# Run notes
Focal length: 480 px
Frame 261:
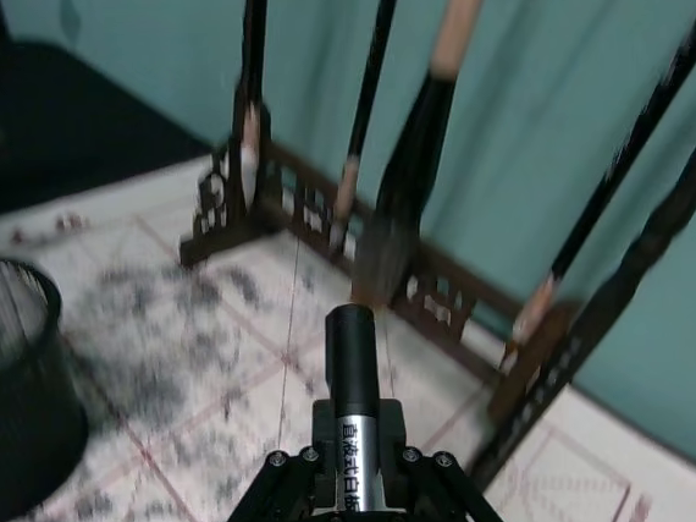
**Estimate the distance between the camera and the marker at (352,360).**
16.7 cm.

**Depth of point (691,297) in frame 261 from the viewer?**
29.6 cm.

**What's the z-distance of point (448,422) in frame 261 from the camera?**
26.3 cm.

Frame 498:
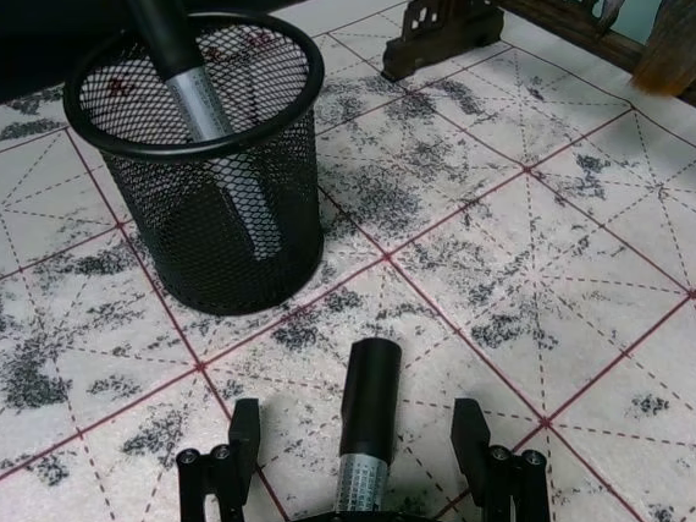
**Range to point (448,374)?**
20.1 cm.

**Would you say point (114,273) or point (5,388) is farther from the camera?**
Point (114,273).

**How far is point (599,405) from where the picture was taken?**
19.3 cm.

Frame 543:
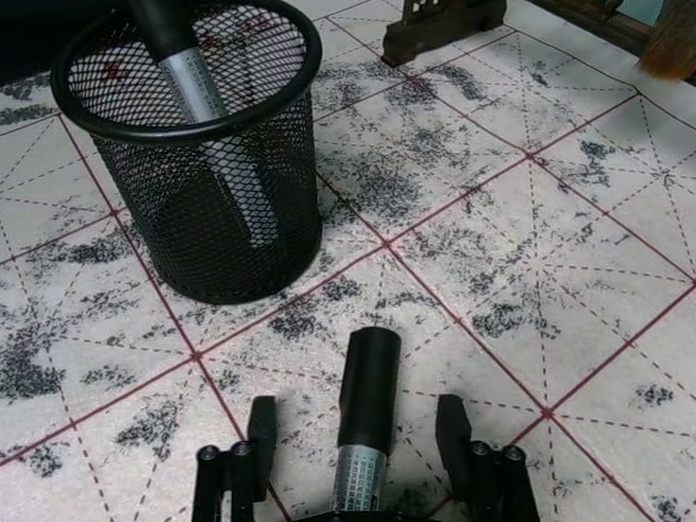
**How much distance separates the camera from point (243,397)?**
18.8 cm.

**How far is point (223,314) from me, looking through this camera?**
21.0 cm.

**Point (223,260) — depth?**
19.1 cm.

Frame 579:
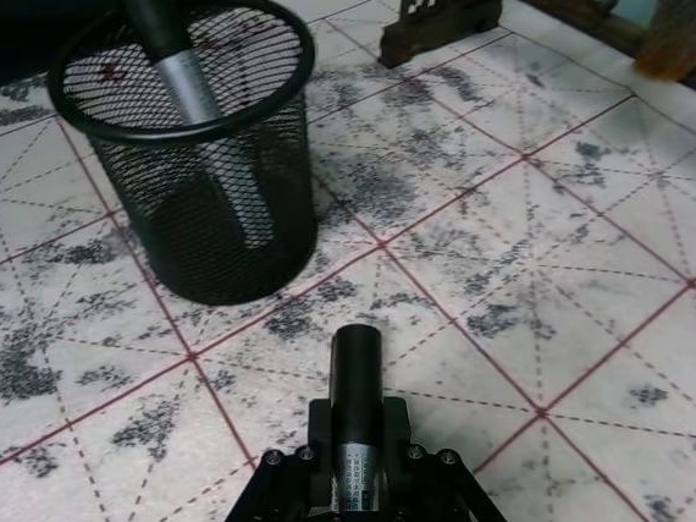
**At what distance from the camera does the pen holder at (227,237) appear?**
18.3 cm.

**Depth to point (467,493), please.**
12.8 cm.

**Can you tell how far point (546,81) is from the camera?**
31.4 cm.

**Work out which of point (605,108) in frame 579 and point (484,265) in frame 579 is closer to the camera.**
Point (484,265) in frame 579.

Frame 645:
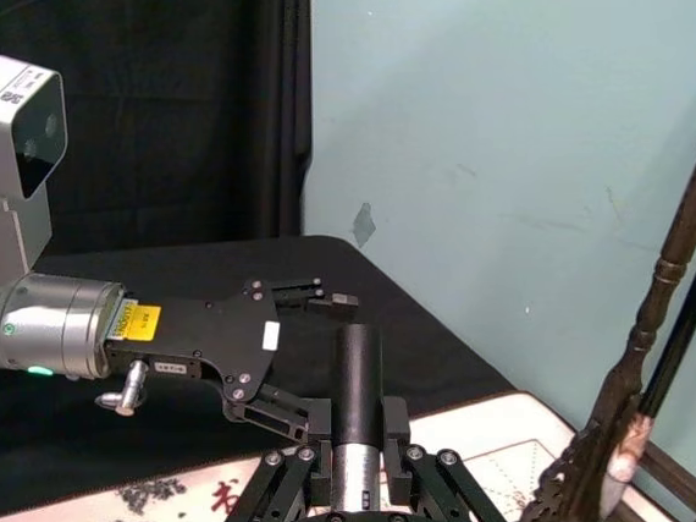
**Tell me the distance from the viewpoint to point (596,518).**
31.7 cm.

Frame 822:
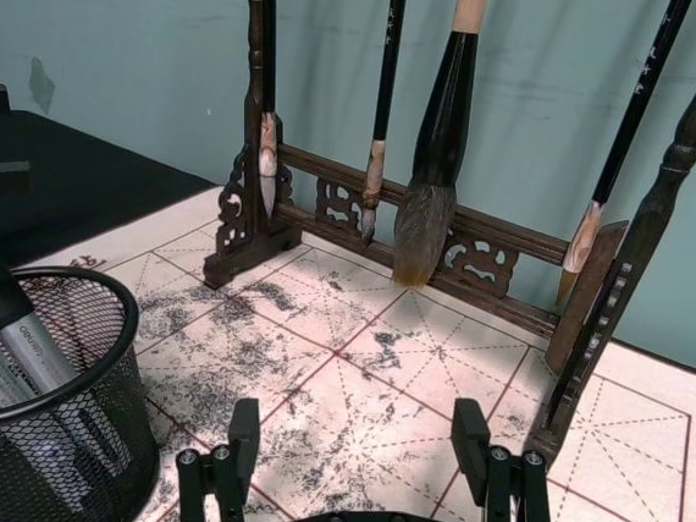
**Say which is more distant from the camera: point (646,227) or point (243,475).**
Point (646,227).

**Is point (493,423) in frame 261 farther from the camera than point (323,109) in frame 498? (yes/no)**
No.

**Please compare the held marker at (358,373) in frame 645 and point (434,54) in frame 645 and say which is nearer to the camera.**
The held marker at (358,373) in frame 645.

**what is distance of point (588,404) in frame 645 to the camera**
41.5 cm.

